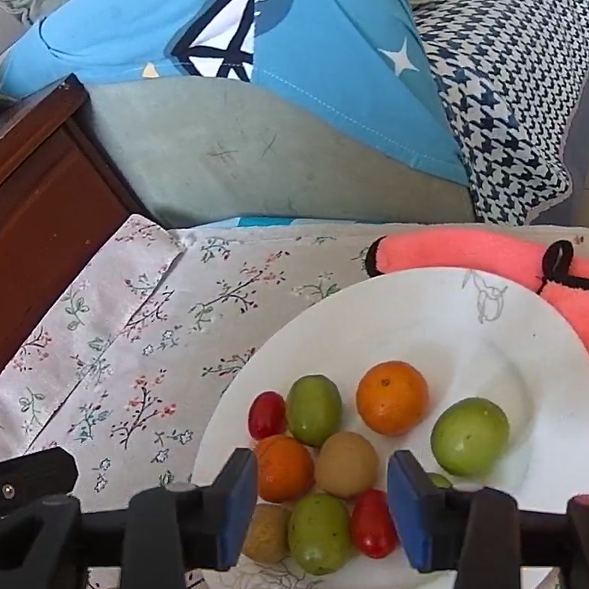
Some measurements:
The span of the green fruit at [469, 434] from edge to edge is 3.0 cm.
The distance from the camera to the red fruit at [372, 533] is 21.9 cm.
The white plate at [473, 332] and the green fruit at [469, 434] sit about 7.2 cm from each other.
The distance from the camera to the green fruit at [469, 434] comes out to 21.8 cm.
